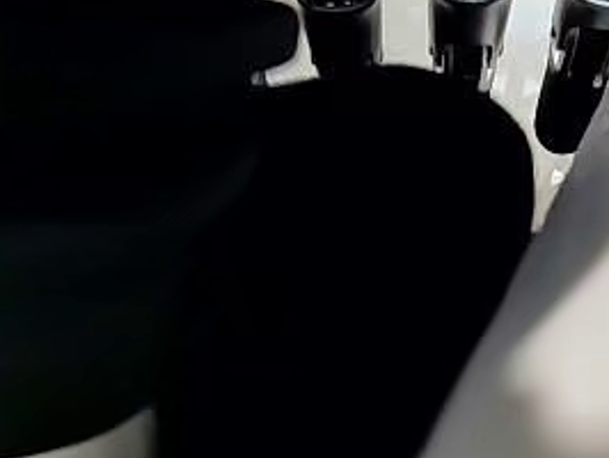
Question: Guess how far the point at (582, 344) is from the lens.
(A) 7.9 centimeters
(B) 15.2 centimeters
Answer: A

Question: Guess how far the point at (516, 319) is from the lens.
(A) 6.2 centimeters
(B) 8.7 centimeters
Answer: B

Question: Guess how far the point at (550, 429) is from the lens.
(A) 10.9 centimeters
(B) 27.4 centimeters
(C) 17.3 centimeters
(D) 6.9 centimeters
Answer: D

Question: Guess how far the point at (101, 225) is from the lens.
(A) 5.6 centimeters
(B) 3.0 centimeters
Answer: A

Question: Guess how far the point at (452, 69) is from the lens.
(A) 14.3 centimeters
(B) 31.4 centimeters
Answer: A

